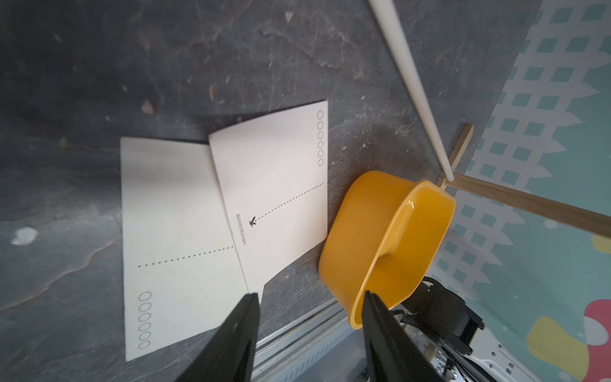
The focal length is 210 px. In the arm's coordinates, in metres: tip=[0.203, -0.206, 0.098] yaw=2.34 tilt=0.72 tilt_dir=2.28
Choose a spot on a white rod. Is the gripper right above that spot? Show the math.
White rod: at (393, 28)
Where the gripper would land: (229, 215)
Gap right in the picture ≈ 0.149 m
Gap up in the picture ≈ 0.111 m
Picture right, in the arm's axes = (cos(yaw), sin(yaw)) = (cos(2.34), sin(2.34)) = (-0.696, 0.718)
Picture up, in the arm's axes = (-sin(yaw), cos(yaw)) = (-0.718, -0.696)
Move = gap right × picture right + gap up × picture up = 0.149 × (-0.696, 0.718) + 0.111 × (-0.718, -0.696) = (-0.183, 0.030) m
Target = tip + move = (0.203, -0.206) + (-0.183, 0.030) = (0.020, -0.176) m
Distance to move = √((-0.183)² + 0.030²) = 0.185 m
Lined up (within 0.02 m)? 0.185 ≥ 0.02, so no
